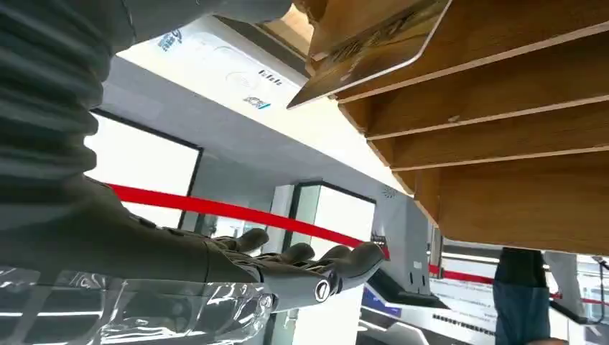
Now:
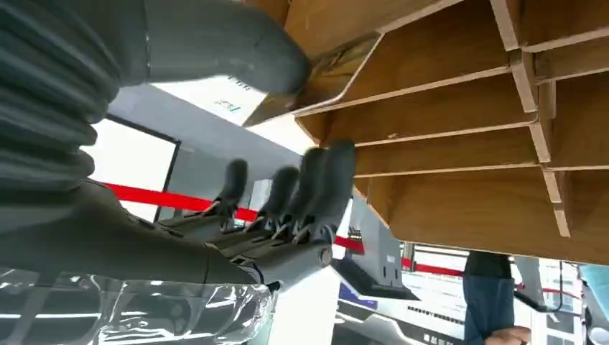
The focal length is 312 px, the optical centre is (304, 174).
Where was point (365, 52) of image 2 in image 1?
[435, 12]
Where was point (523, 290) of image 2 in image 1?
[560, 300]
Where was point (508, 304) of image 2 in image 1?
[542, 314]
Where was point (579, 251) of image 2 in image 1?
out of view
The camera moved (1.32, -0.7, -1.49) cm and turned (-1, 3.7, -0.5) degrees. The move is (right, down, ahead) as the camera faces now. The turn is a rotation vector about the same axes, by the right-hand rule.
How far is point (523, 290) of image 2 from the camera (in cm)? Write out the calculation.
Same point in image 1: (560, 300)
Lens distortion: small
Without the rotation = (560, 300) rotated by (1, -3.7, 0.5) degrees = (525, 290)
Parallax in x = 525 − 523 = 2 px, too small to triangulate
Estimated depth ≈ 265.0 cm
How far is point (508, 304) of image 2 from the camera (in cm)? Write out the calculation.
Same point in image 1: (542, 314)
Lens distortion: small
Without the rotation = (542, 314) rotated by (1, -3.7, 0.5) degrees = (509, 303)
Parallax in x = 509 − 508 = 1 px, too small to triangulate
Estimated depth ≈ 215.2 cm
